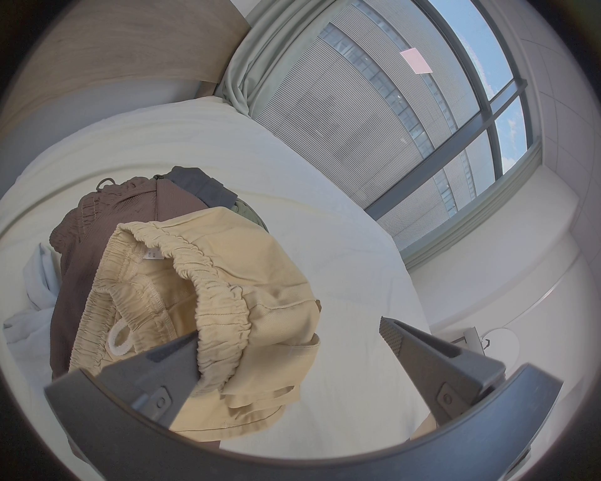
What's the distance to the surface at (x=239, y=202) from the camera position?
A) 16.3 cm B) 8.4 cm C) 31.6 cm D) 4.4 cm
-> C
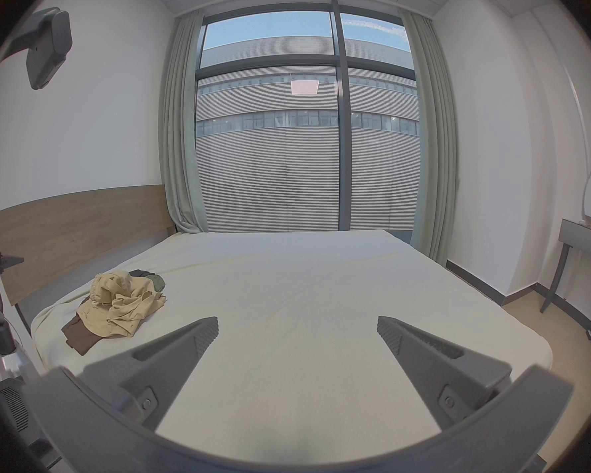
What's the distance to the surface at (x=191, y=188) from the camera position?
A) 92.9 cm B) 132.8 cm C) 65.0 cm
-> B
